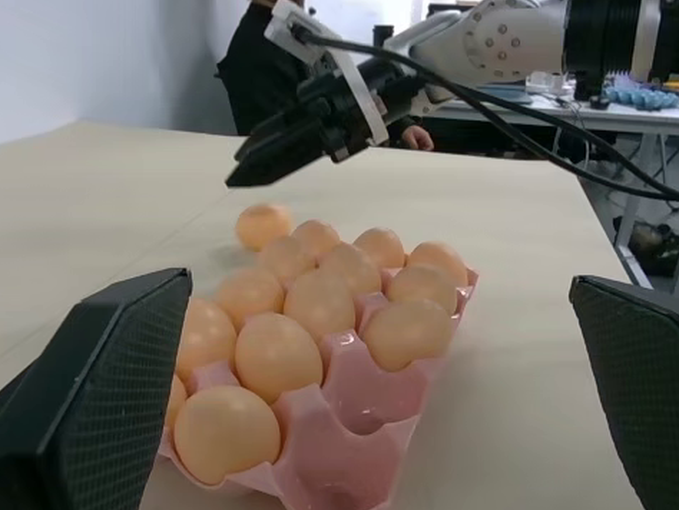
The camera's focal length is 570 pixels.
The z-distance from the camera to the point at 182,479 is 246 mm.
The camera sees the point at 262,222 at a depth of 446 mm.
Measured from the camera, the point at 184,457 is 203 mm away.
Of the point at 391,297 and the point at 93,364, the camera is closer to the point at 93,364.
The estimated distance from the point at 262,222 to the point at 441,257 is 162 mm.
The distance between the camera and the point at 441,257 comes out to 344 mm.
